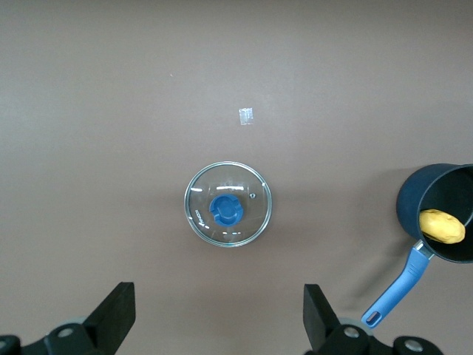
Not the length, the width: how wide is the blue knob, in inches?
Approximately 2.2 inches
